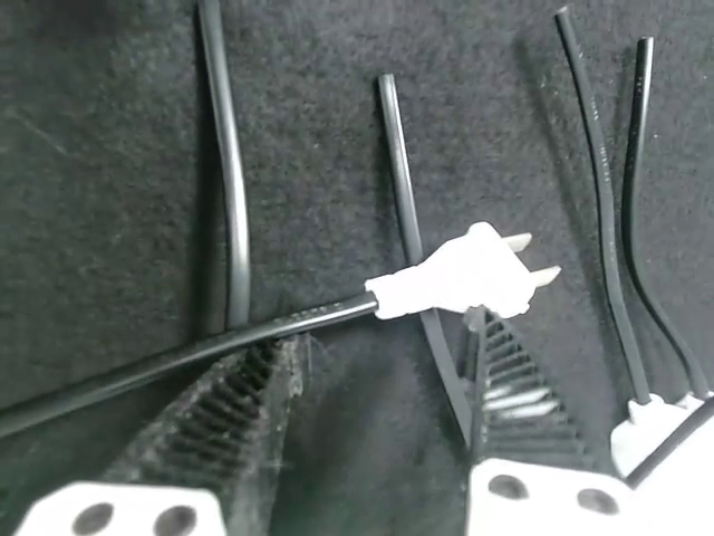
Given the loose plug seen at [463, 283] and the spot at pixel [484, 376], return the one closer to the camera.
The spot at pixel [484, 376]

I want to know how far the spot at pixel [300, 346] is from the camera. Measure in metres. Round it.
~0.13 metres

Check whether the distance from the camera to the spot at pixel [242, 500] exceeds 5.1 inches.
Nope

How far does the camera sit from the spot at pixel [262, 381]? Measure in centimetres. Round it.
~10 centimetres

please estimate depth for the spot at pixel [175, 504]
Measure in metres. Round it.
~0.07 metres

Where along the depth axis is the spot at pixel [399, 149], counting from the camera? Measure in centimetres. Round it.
~14 centimetres

